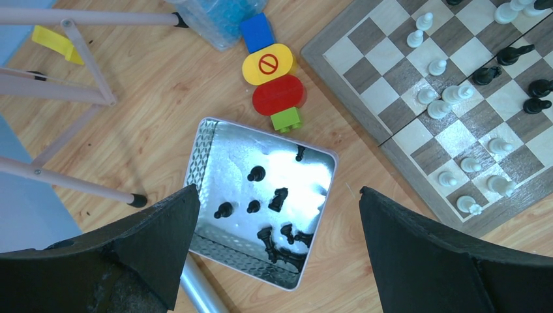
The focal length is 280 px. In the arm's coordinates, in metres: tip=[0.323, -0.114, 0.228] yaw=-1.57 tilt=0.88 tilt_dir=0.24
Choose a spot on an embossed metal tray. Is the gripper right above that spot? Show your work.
Embossed metal tray: at (233, 148)
Where the gripper would land: (323, 166)
Gap right in the picture ≈ -0.122 m
Gap up in the picture ≈ 0.019 m
Picture right, in the arm's axes = (cos(yaw), sin(yaw)) = (cos(-1.57), sin(-1.57)) = (0.001, -1.000)
Picture up, in the arm's axes = (-sin(yaw), cos(yaw)) = (1.000, 0.001)
Move = gap right × picture right + gap up × picture up = -0.122 × (0.001, -1.000) + 0.019 × (1.000, 0.001) = (0.019, 0.122) m
New position = tip + move = (0.323, -0.114) + (0.019, 0.122) = (0.342, 0.008) m
Distance to move = √(0.019² + 0.122²) = 0.123 m
Lined up (within 0.02 m)? 0.123 ≥ 0.02, so no
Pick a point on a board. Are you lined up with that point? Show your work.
Board: at (373, 70)
Where the gripper would land: (323, 166)
Gap right in the picture ≈ 0.054 m
Gap up in the picture ≈ 0.110 m
Picture right, in the arm's axes = (cos(yaw), sin(yaw)) = (cos(-1.57), sin(-1.57)) = (0.001, -1.000)
Picture up, in the arm's axes = (-sin(yaw), cos(yaw)) = (1.000, 0.001)
Move = gap right × picture right + gap up × picture up = 0.054 × (0.001, -1.000) + 0.110 × (1.000, 0.001) = (0.110, -0.054) m
New position = tip + move = (0.323, -0.114) + (0.110, -0.054) = (0.433, -0.168) m
Distance to move = √(0.110² + (-0.054)²) = 0.123 m
Lined up (within 0.02 m)? 0.123 ≥ 0.02, so no
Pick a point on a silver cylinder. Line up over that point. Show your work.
Silver cylinder: at (204, 298)
Where the gripper would land: (323, 166)
Gap right in the picture ≈ -0.153 m
Gap up in the picture ≈ -0.184 m
Picture right, in the arm's axes = (cos(yaw), sin(yaw)) = (cos(-1.57), sin(-1.57)) = (0.001, -1.000)
Picture up, in the arm's axes = (-sin(yaw), cos(yaw)) = (1.000, 0.001)
Move = gap right × picture right + gap up × picture up = -0.153 × (0.001, -1.000) + (-0.184) × (1.000, 0.001) = (-0.184, 0.153) m
New position = tip + move = (0.323, -0.114) + (-0.184, 0.153) = (0.139, 0.039) m
Distance to move = √((-0.184)² + 0.153²) = 0.239 m
Lined up to begin with (within 0.02 m)? 0.239 ≥ 0.02, so no
